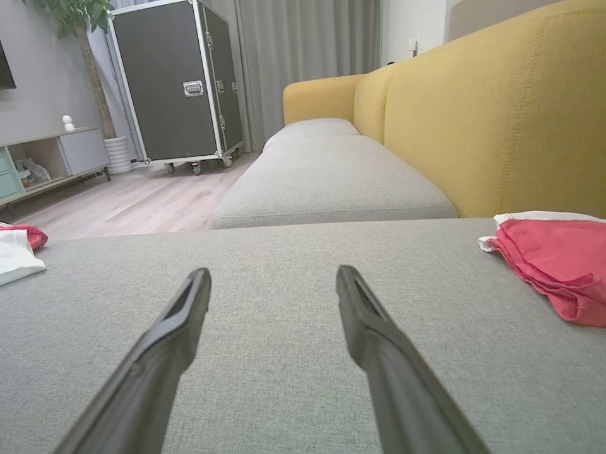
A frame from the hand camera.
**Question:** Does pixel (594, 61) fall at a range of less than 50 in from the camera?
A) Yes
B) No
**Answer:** A) Yes

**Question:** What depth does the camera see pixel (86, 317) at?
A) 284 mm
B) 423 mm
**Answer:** A) 284 mm

